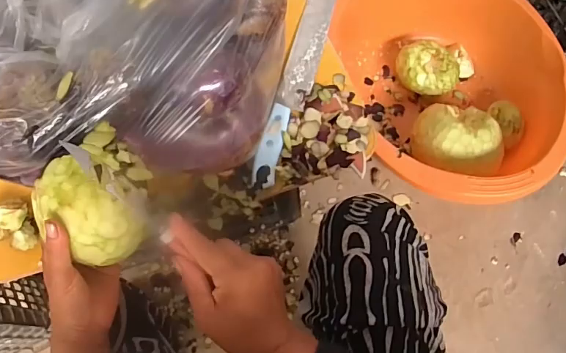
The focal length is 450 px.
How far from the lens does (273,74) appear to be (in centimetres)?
56.9

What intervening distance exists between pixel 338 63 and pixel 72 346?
484 millimetres

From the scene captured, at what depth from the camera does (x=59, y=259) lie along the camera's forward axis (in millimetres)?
332

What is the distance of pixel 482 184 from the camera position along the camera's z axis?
0.65 m

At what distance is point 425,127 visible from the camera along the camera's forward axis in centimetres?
77.8

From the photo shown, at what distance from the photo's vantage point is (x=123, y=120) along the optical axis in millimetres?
391

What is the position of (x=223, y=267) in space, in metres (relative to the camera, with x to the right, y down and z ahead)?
(-0.044, 0.069, 0.334)

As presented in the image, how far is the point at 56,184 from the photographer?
0.34 meters

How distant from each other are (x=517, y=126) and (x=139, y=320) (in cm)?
76.2

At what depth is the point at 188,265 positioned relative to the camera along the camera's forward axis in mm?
346

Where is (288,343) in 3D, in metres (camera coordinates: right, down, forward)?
(0.008, 0.131, 0.340)

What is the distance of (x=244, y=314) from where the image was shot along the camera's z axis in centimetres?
33.3

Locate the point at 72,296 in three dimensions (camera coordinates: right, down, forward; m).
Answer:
(-0.174, 0.102, 0.340)

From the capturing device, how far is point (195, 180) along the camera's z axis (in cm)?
56.6

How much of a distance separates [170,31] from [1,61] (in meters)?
0.17

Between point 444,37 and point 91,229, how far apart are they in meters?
0.88
